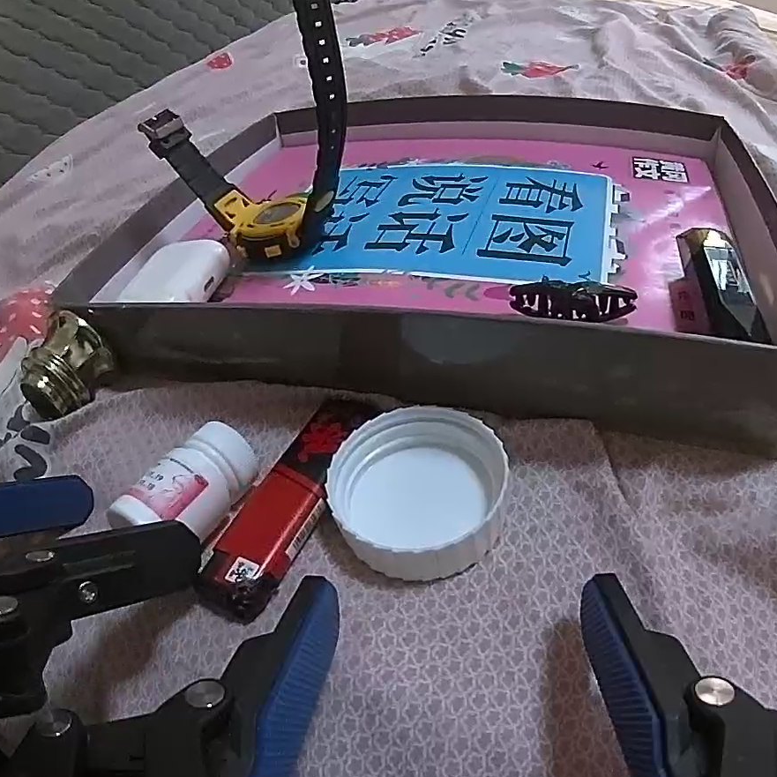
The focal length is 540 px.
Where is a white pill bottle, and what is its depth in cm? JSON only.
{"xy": [186, 482], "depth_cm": 13.8}
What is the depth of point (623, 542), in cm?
14.1
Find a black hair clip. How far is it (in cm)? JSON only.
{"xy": [571, 296], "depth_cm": 16.8}
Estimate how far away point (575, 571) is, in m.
0.138
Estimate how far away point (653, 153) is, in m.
0.277
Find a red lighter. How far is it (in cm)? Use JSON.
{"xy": [280, 509], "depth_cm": 14.6}
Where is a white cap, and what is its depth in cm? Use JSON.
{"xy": [418, 492], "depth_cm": 15.4}
